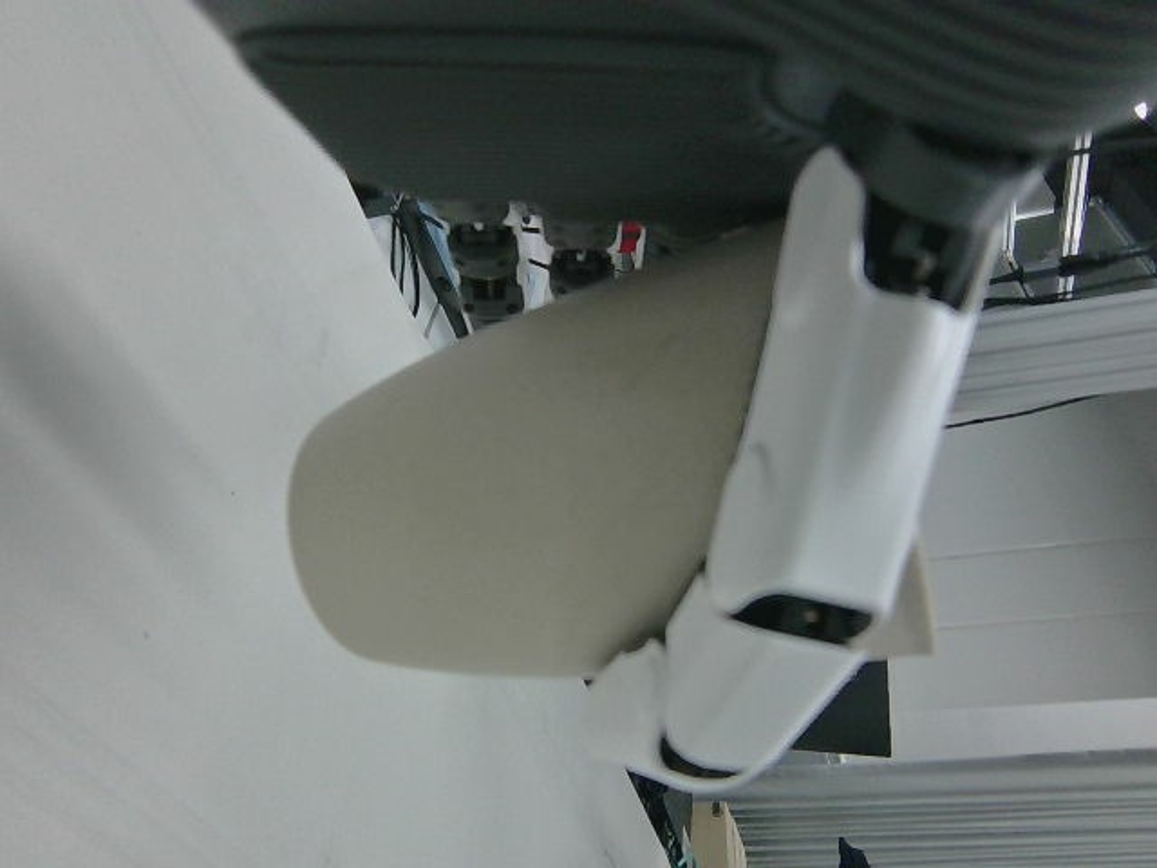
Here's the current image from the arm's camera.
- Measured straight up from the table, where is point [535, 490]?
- 22.6 cm
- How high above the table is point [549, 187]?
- 23.8 cm
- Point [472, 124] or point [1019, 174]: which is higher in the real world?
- Point [1019, 174]
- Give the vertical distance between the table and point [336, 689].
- 0.0 cm
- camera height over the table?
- 26.2 cm
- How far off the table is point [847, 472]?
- 26.6 cm
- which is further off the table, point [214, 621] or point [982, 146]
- Point [982, 146]
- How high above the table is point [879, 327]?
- 27.0 cm
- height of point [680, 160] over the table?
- 25.4 cm
